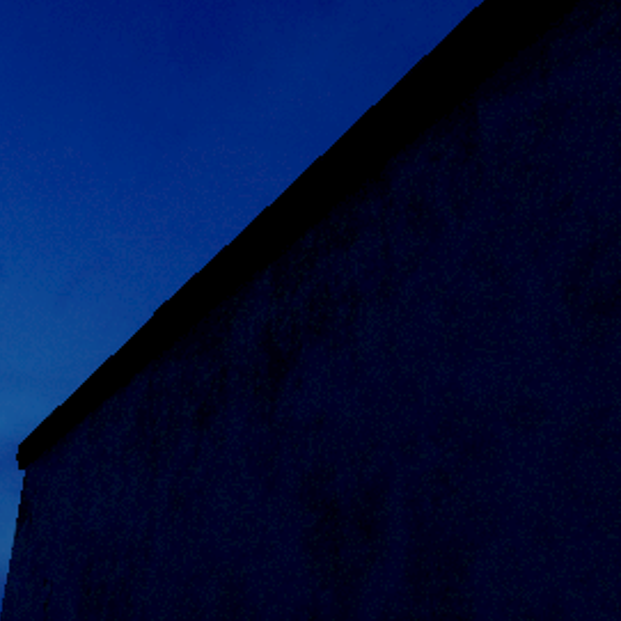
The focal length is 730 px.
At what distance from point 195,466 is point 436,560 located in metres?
1.80

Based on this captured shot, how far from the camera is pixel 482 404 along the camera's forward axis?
252 cm

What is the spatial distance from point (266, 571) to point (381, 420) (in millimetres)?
865

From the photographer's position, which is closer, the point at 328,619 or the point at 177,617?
the point at 328,619

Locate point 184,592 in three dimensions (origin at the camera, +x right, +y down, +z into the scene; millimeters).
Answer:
(-641, 1447, 3591)

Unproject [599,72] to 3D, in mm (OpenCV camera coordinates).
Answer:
(857, -725, 2642)

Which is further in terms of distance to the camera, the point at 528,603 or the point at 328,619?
the point at 328,619

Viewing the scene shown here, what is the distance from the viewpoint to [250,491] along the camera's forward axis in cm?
341

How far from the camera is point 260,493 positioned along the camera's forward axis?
3.35 meters

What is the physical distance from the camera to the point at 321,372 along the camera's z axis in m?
3.28

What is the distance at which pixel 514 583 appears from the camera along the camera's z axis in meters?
2.20

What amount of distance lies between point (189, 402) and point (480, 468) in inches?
86.0

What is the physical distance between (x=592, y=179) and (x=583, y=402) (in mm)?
699

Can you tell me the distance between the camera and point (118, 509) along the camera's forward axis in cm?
459

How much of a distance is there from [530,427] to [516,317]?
1.23 feet

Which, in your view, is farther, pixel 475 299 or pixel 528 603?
pixel 475 299

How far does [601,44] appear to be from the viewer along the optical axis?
8.78 ft

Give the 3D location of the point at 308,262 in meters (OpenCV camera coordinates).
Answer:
(-0.04, -0.22, 3.67)

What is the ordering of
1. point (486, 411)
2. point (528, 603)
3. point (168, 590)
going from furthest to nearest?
point (168, 590) > point (486, 411) > point (528, 603)

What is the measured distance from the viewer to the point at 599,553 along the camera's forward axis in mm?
2052

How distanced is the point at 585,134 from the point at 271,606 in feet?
6.78

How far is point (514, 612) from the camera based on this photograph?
7.11 feet

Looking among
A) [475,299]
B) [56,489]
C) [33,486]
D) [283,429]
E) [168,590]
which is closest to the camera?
[475,299]
